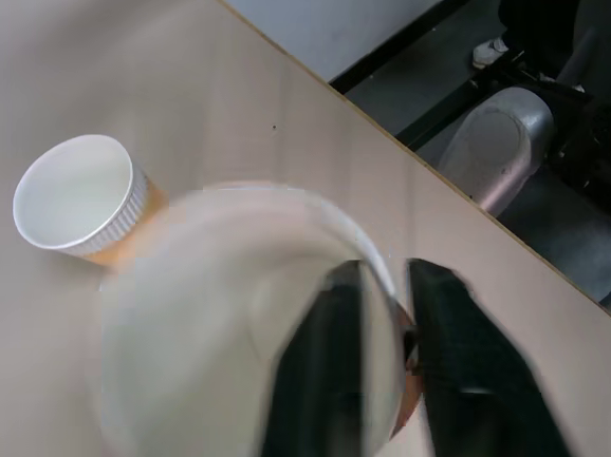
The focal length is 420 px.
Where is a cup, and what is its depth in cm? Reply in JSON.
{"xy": [65, 197], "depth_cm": 23.0}
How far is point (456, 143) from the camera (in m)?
0.465
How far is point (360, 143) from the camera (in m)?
0.300
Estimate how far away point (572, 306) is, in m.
0.242
